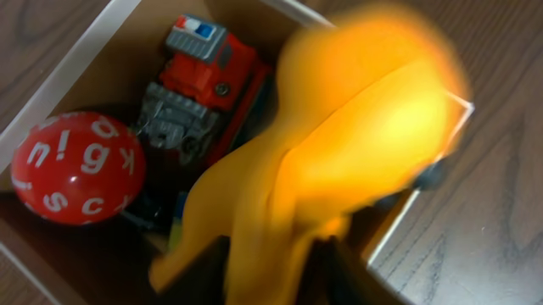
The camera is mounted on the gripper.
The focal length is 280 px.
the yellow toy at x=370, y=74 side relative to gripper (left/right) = right
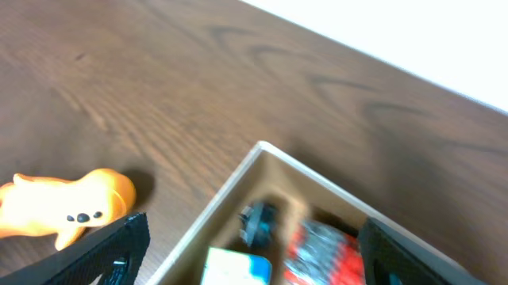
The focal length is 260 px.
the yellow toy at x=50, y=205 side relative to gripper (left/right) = left
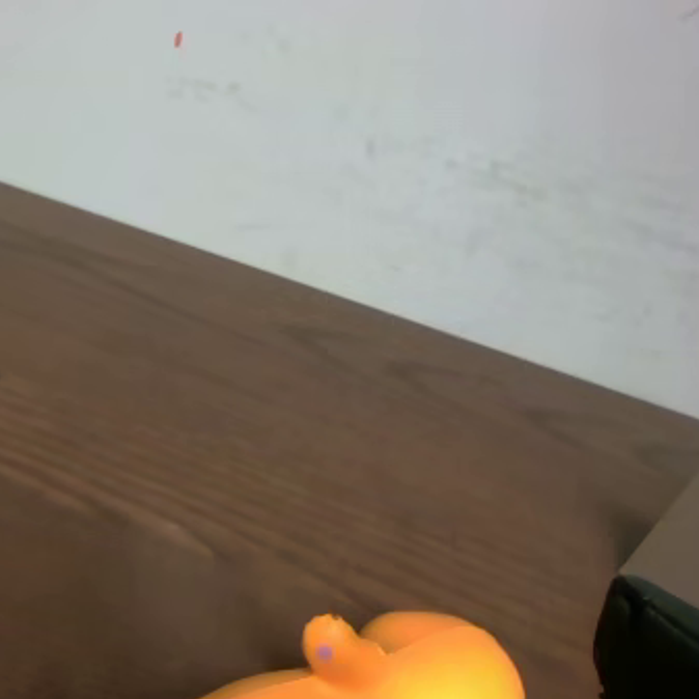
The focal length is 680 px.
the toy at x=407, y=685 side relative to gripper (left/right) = right
